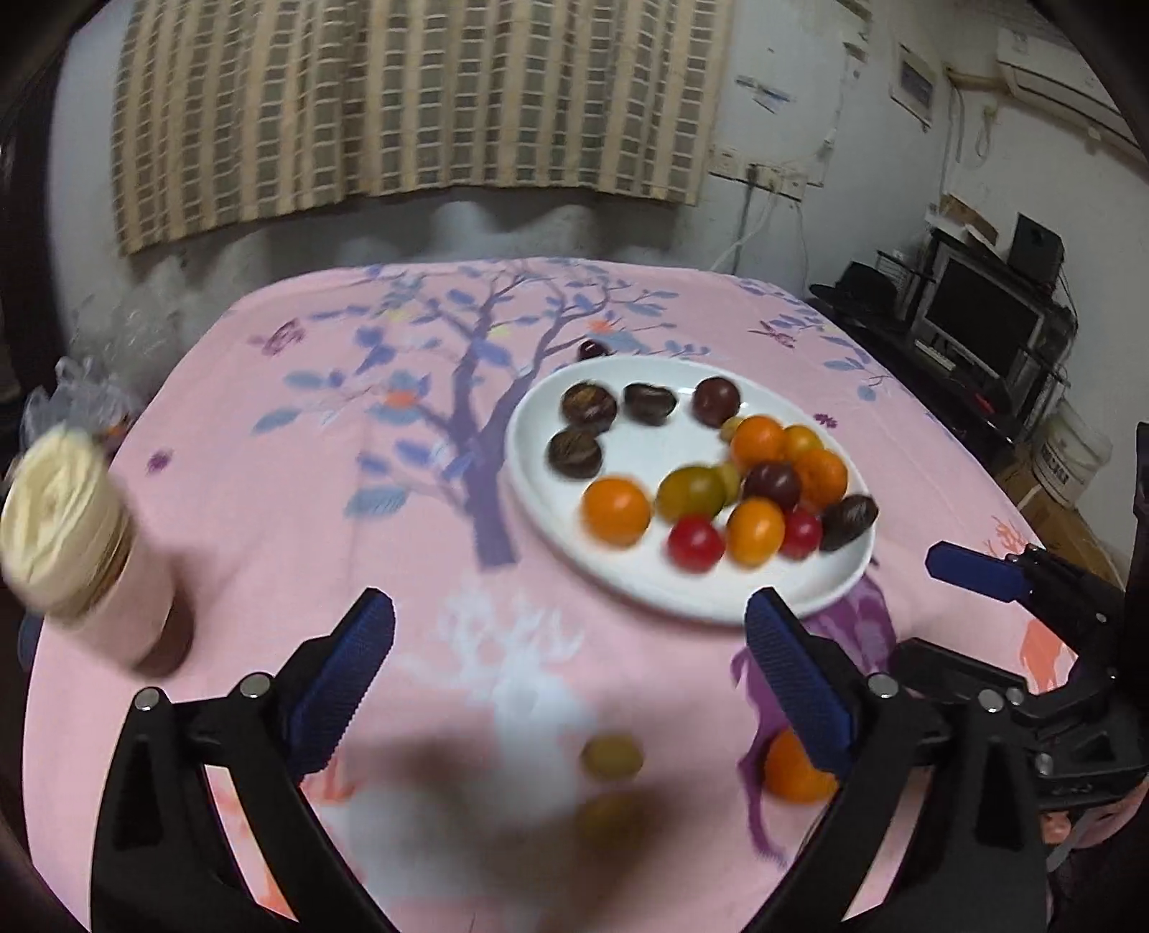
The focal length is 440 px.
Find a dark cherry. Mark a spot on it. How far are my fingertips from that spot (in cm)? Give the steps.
Where the fingertips would meet: pixel (568, 587), depth ≈ 13.1 cm
Dark cherry: pixel (716, 402), depth ≈ 33.0 cm
Ahead = object depth − fingertip depth = 33.0 − 13.1 = 19.9 cm
Right of the fingertips ≈ 11.6 cm
Down from the fingertips ≈ -8.9 cm
Total distance = √(ahead² + right² + down²) = √(19.9² + 11.6² + (-8.9)²) = 24.7 cm
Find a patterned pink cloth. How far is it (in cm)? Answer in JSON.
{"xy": [321, 451], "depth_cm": 27.7}
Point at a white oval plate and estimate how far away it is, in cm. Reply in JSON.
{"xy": [640, 451], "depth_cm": 31.5}
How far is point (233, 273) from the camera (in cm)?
75.0
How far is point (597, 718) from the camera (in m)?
0.177
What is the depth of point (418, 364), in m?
0.370
